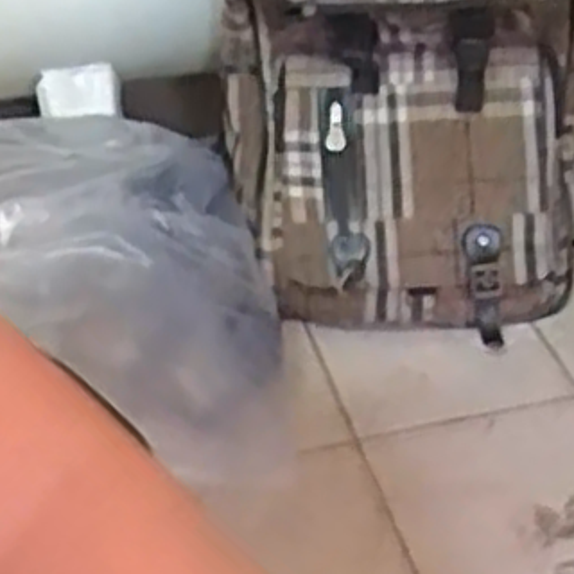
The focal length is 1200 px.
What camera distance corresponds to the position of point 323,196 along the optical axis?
3.420 feet

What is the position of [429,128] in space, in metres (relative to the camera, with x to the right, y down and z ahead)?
(0.124, -0.138, 1.036)

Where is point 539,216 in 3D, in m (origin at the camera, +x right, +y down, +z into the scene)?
(0.221, -0.062, 1.042)

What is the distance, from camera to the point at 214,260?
3.175ft

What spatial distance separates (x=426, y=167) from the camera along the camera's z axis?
3.396 feet

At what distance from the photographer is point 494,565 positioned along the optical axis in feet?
2.81

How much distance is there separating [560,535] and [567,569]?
0.104 feet

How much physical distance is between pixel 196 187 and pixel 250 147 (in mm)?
85

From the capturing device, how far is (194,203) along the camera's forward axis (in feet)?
3.29

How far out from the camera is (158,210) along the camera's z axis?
0.99m

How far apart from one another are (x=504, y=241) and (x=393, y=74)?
175 millimetres

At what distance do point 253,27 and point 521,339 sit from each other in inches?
14.18

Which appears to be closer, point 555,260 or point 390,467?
point 390,467

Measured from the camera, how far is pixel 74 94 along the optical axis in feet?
3.69

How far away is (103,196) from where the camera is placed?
3.244 ft

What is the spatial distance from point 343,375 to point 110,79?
1.179 feet

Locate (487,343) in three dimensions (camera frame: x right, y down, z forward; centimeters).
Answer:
(17.3, 4.9, 103.6)

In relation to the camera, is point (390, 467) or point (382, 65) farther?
point (382, 65)

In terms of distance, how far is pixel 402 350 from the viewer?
1056 millimetres

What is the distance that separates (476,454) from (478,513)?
0.07 meters
